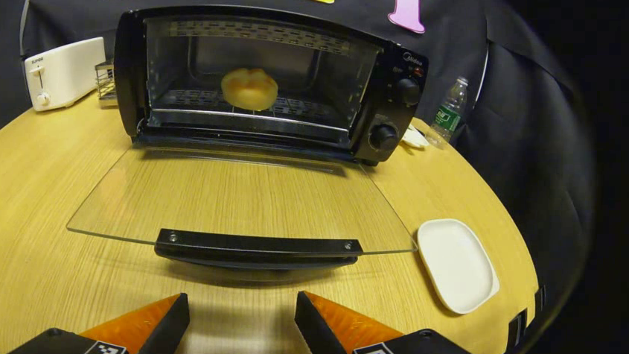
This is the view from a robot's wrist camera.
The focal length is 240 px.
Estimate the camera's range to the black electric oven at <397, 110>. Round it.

10 inches

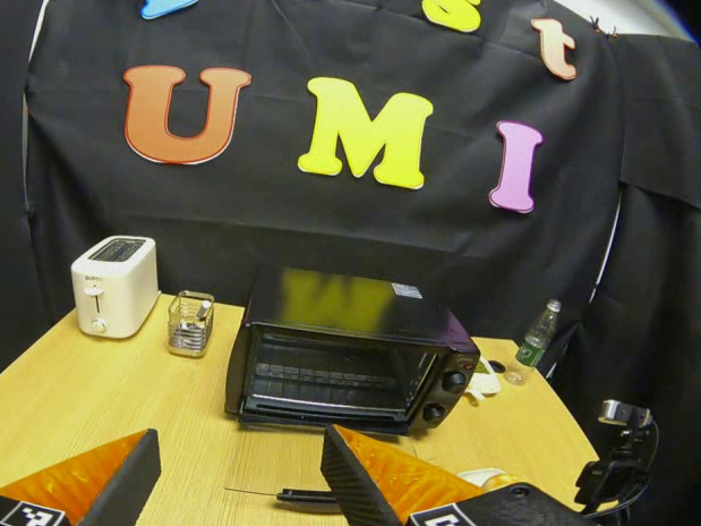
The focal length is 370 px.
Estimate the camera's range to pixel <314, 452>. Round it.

17 inches

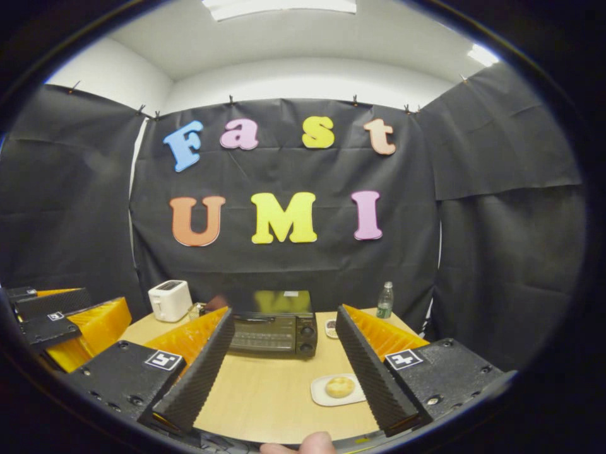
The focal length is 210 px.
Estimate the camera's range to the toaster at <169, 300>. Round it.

25 inches

